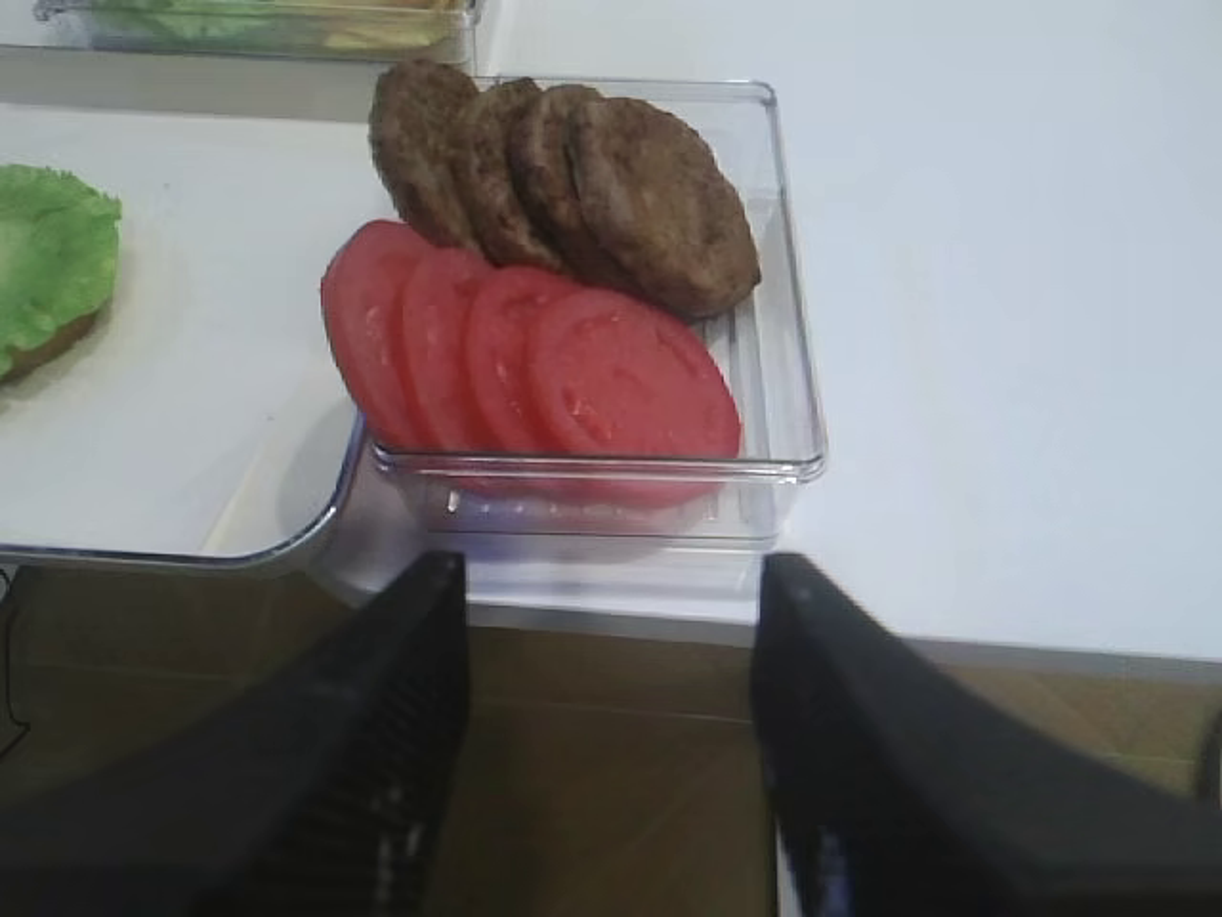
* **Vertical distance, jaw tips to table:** 6.0 inches.
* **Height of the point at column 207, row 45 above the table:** 1.0 inches.
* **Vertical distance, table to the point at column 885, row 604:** 0.0 inches.
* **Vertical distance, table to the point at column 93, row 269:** 1.0 inches.
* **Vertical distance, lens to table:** 10.4 inches.
